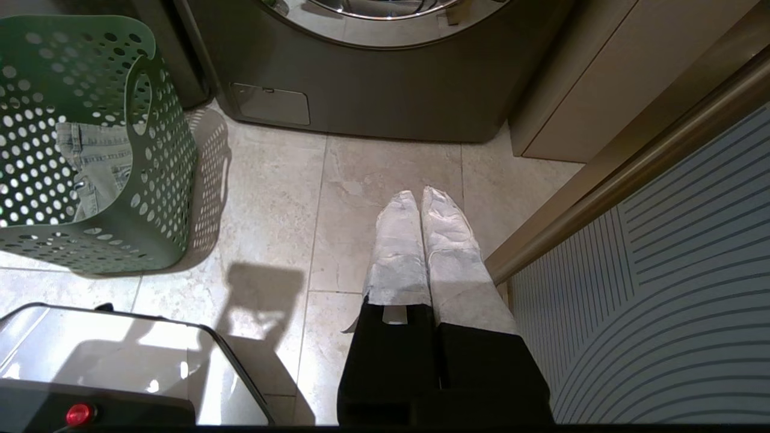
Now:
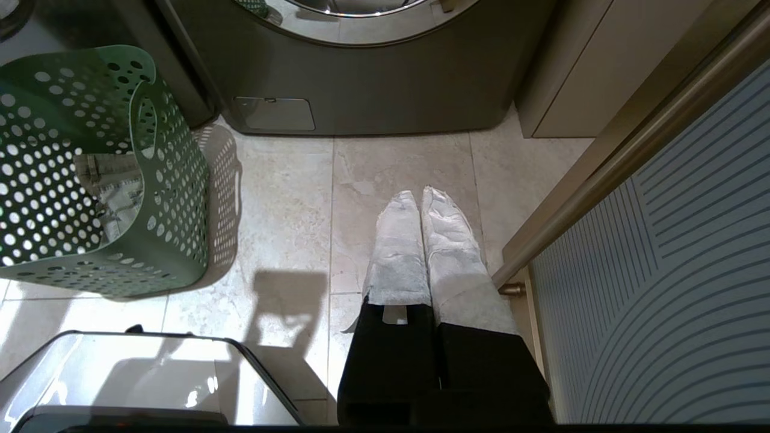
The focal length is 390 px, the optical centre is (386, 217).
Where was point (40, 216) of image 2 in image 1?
[14, 182]
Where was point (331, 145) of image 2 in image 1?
[324, 142]
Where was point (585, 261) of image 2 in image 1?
[563, 281]
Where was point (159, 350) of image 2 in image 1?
[128, 331]
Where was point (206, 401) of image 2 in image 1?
[175, 386]
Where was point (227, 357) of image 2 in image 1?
[197, 345]
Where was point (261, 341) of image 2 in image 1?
[233, 332]
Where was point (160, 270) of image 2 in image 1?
[137, 250]
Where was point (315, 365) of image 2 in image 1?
[286, 360]
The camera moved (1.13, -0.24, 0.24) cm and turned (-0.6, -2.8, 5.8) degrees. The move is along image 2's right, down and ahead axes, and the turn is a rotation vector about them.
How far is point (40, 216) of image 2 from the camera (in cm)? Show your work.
Match in image 1: (14, 182)
Lens distortion: small
With the camera's turn undone = (14, 182) rotated by (0.6, 2.8, -5.8) degrees = (47, 215)
Disparity in x = 47 − 40 = 7 px, too small to triangulate
Depth by eye ≈ 67.9 cm
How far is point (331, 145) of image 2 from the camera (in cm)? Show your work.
Match in image 1: (324, 142)
Lens distortion: small
With the camera's turn undone = (324, 142) rotated by (0.6, 2.8, -5.8) degrees = (336, 144)
Disparity in x = 336 − 331 = 5 px, too small to triangulate
Depth by eye ≈ 93.8 cm
